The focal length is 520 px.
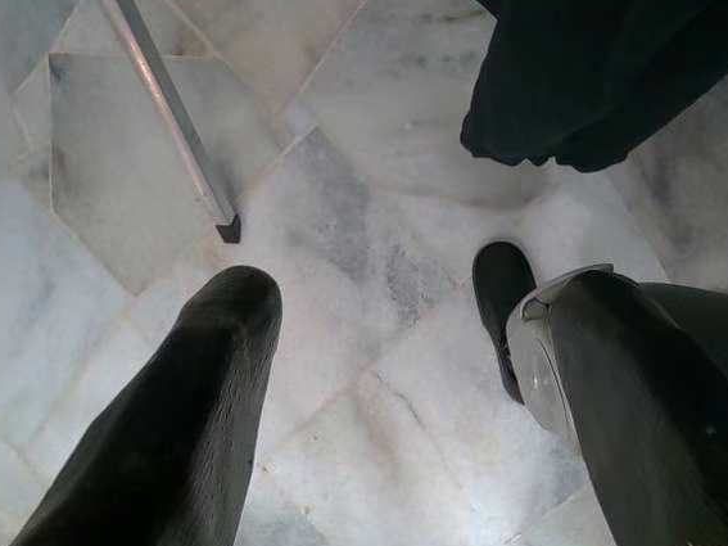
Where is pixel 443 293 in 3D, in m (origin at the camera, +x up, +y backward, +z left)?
(-0.024, -0.600, -0.094)

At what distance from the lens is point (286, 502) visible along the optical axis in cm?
64.6

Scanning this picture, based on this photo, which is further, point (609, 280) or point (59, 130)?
point (59, 130)

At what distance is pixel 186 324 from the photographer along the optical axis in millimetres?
76

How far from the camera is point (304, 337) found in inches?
24.82

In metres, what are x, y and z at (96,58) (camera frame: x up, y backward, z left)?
(0.265, -0.644, 0.329)

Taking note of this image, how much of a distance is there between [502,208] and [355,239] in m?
0.17

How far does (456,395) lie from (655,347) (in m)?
0.55

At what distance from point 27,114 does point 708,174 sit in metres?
0.82

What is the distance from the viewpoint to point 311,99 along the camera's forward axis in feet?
1.99

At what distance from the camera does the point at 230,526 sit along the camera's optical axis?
7.5cm

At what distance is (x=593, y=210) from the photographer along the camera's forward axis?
22.34 inches

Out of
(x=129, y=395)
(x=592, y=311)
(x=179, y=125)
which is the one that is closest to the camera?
(x=129, y=395)

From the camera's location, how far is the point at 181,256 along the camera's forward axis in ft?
2.12

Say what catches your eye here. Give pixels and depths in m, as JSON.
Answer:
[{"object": "rack leg", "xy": [173, 109], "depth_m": 0.484}]

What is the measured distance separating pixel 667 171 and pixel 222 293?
598 mm

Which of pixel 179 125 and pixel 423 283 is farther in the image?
pixel 423 283

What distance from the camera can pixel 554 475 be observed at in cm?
58.6
